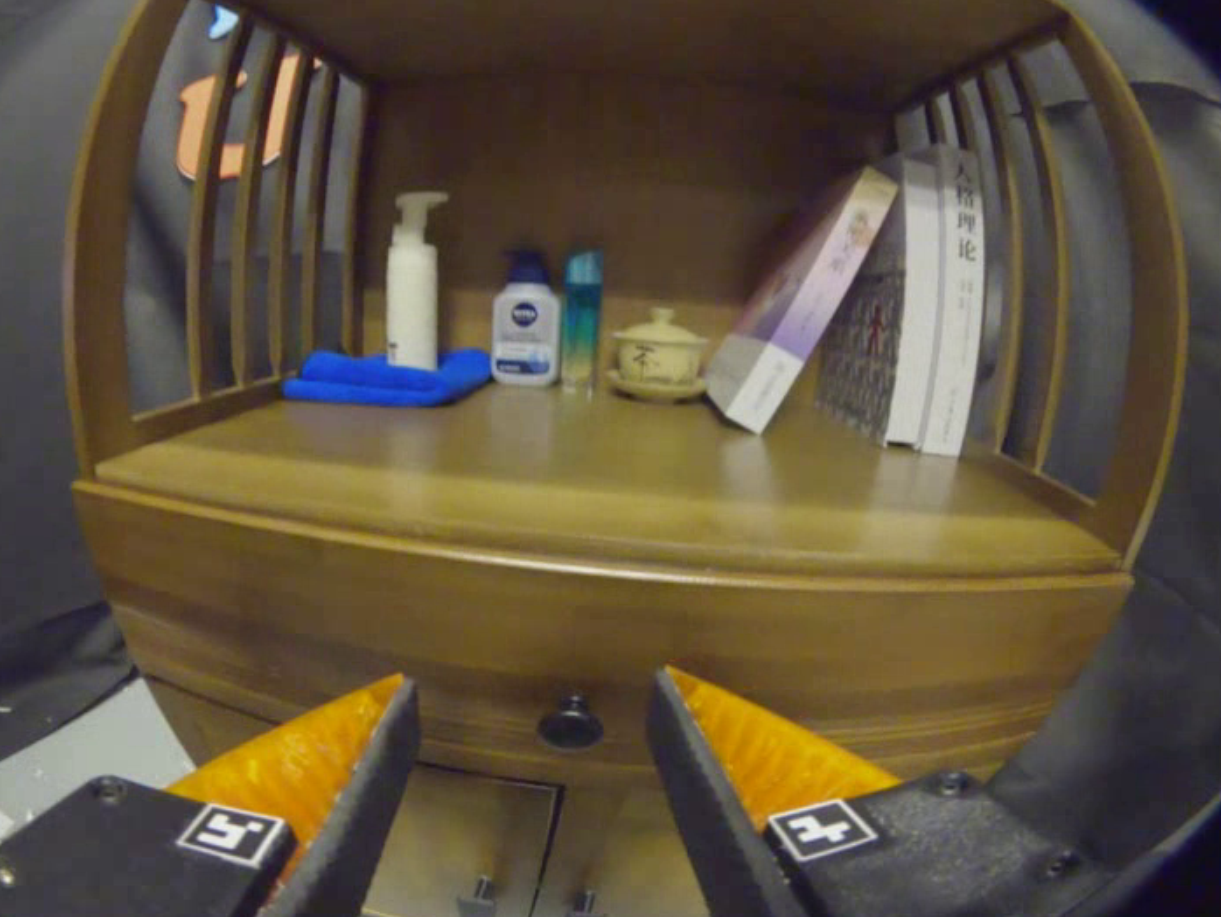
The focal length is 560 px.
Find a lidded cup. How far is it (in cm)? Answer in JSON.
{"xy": [658, 356], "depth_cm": 42.7}
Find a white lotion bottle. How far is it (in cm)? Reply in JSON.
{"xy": [523, 328], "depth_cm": 48.6}
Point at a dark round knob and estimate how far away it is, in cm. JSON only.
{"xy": [567, 723], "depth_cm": 19.0}
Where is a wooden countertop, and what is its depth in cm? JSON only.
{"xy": [606, 496], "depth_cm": 23.8}
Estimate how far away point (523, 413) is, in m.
0.396
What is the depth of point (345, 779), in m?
0.093
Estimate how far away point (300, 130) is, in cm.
35.8
